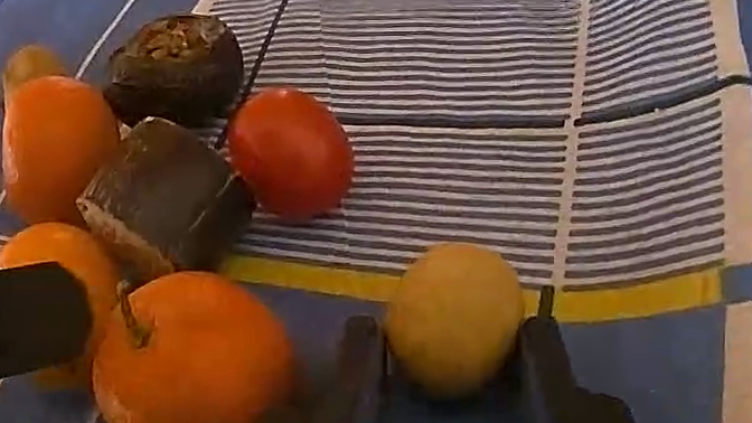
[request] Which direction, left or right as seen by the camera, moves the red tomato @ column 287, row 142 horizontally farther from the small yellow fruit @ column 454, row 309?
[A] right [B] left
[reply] [B]
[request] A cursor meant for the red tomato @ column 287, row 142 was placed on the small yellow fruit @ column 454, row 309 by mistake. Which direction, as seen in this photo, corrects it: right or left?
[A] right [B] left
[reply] [B]
